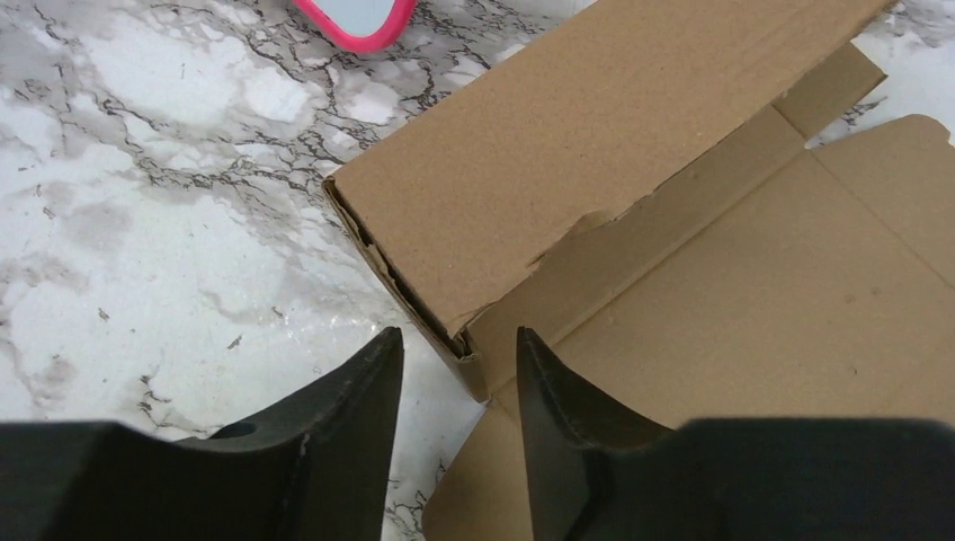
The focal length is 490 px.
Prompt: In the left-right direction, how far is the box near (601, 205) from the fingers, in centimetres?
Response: right 3.1

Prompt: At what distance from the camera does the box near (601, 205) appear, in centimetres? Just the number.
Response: 9.7

